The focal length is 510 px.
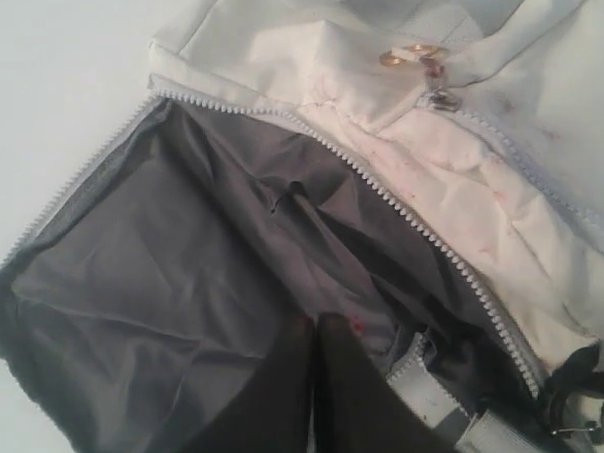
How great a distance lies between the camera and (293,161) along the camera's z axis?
26.3 cm

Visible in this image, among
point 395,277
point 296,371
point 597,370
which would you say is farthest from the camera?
point 395,277

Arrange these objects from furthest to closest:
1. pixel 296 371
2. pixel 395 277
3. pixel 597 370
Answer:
pixel 395 277 > pixel 597 370 > pixel 296 371

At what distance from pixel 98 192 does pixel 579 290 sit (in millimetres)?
244

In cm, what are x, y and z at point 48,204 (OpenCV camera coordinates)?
(-15.0, -1.3, 30.6)

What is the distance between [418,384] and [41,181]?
254 mm

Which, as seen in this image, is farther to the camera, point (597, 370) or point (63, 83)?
point (63, 83)

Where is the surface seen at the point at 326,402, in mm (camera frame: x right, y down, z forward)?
(4, 32, 93)

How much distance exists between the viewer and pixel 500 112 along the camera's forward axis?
0.224m

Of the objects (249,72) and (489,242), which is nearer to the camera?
(489,242)

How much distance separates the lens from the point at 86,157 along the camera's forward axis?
0.317 meters

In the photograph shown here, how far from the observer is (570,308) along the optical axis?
7.52 inches

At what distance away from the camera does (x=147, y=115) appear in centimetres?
29.3

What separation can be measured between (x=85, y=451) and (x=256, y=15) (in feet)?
0.886

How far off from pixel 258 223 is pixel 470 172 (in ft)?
0.412

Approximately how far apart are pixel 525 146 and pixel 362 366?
0.164 meters

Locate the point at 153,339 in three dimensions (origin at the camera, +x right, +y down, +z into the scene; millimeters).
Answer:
(-79, 60, 275)

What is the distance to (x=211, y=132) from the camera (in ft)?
0.911

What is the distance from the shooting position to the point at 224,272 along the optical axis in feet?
0.915

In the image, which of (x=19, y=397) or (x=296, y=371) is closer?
(x=296, y=371)

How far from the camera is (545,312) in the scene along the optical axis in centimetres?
20.3

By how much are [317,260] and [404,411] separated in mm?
200

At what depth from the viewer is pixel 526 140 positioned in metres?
0.224
